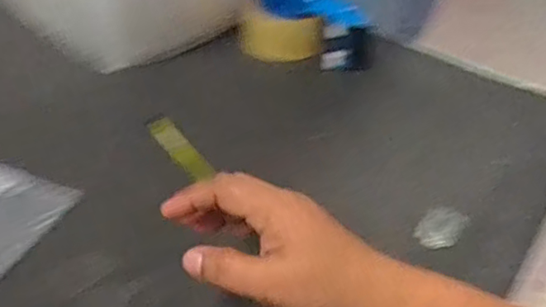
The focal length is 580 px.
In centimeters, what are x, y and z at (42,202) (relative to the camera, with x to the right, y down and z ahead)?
(-18.8, 4.0, 47.2)

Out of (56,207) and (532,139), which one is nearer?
(56,207)

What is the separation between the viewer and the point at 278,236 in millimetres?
299

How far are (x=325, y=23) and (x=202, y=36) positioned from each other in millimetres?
148

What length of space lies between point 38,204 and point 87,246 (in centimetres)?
6.1

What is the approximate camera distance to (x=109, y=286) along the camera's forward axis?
426mm

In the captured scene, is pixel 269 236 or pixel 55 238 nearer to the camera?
pixel 269 236

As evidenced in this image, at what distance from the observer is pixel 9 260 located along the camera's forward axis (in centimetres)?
43.0

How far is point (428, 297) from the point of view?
0.291 metres

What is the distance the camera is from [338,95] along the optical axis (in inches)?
27.04

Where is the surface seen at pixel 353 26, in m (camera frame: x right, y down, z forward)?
(0.096, -0.150, 0.683)

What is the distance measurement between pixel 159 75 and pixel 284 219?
0.432 meters

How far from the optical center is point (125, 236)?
0.457m

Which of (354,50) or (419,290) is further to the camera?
(354,50)

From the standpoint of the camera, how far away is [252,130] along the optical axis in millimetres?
711

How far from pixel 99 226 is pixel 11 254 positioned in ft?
0.216

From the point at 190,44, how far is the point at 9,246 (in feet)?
1.124

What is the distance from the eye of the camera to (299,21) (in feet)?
2.297

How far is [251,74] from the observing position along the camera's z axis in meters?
0.707

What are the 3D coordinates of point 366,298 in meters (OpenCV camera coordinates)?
(0.047, 0.073, 0.289)

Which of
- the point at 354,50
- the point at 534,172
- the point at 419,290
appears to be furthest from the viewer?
the point at 354,50

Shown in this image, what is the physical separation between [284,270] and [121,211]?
0.220 metres

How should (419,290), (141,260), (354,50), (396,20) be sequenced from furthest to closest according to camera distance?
1. (396,20)
2. (354,50)
3. (141,260)
4. (419,290)
